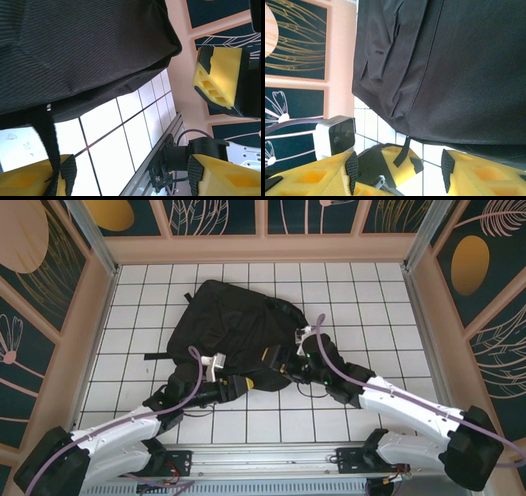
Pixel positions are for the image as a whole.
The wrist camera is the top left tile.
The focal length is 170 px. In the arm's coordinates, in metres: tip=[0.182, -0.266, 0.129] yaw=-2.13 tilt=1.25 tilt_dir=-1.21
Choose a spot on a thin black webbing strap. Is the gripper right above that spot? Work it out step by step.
Thin black webbing strap: pixel (52, 142)
Spot straight below the gripper: (10, 164)
Offset right in the image ~ -0.043 m, after correcting for the viewing angle (in raw pixels, the point is right of the landing spot)
Offset up in the image ~ 0.006 m
Image right, in the arm's axes = (cos(yaw), sin(yaw)) = (cos(-2.13), sin(-2.13)) = (-0.531, -0.848)
Image up, in the arm's axes = (-sin(yaw), cos(yaw)) = (0.848, -0.531)
Move = offset right * image right + offset up * image up = -0.043 * (-0.531, -0.848) + 0.006 * (0.848, -0.531) = (0.028, 0.033) m
New position = tip + move = (0.182, -0.266) + (0.028, 0.033) = (0.210, -0.233) m
Distance to move = sqrt(0.028**2 + 0.033**2) = 0.043 m
Lined up (within 0.02 m)? 0.043 >= 0.02, so no
